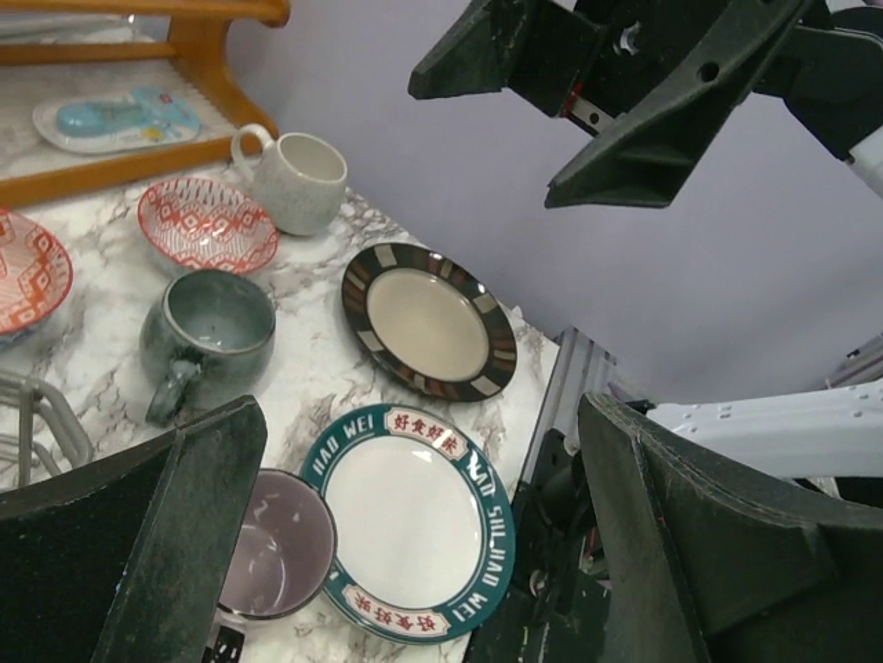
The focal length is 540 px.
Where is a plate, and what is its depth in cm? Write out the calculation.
Location: (418, 311)
Edge pixels: (351, 261), (507, 382)
Size in pixels = sqrt((507 - 351)^2 + (382 - 261)^2) = 197 px
Real size: about 22.2 cm
Distance = focal length * real size / size in pixels = 540 * 22.2 / 197 = 60.9 cm
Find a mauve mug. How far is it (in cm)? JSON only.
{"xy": [286, 546], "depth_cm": 37.9}
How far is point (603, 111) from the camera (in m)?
0.287
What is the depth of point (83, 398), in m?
0.394
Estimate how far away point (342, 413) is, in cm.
50.4
